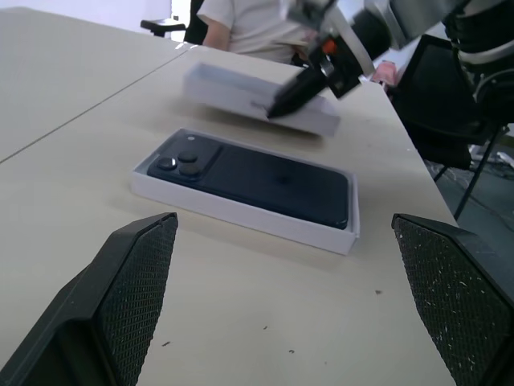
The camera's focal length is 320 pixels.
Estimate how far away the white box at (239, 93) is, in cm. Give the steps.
Physical size ≈ 17.9 cm
Endpoints: (185, 78), (339, 122)
Apparent size = √((339 − 185)² + (122 − 78)²) = 160 px
Depth = focal length × physical size ÷ apparent size = 320 × 17.9 ÷ 160 = 35.8 cm
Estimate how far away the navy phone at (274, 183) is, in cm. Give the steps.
Physical size ≈ 15.4 cm
Endpoints: (161, 153), (347, 203)
Apparent size = √((347 − 161)² + (203 − 153)²) = 193 px
Depth = focal length × physical size ÷ apparent size = 320 × 15.4 ÷ 193 = 25.5 cm
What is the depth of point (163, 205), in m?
0.241
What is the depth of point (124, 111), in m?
0.355
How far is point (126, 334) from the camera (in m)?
0.067
